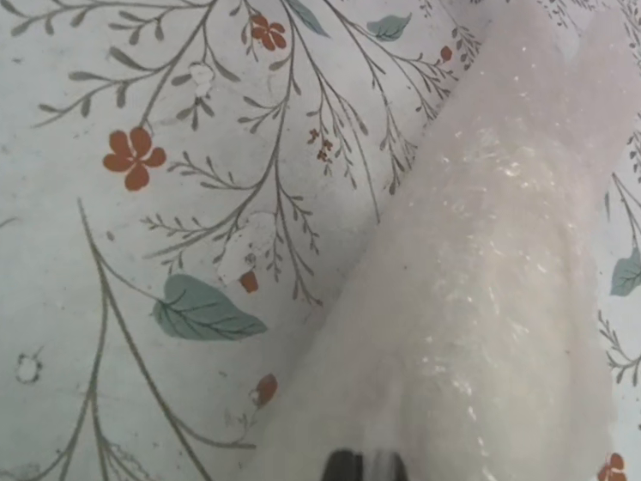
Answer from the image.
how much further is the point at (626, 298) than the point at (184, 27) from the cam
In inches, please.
approx. 2.7 inches
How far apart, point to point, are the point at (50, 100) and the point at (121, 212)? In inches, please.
approx. 1.5 inches
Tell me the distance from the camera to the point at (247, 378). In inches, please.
approx. 6.9 inches
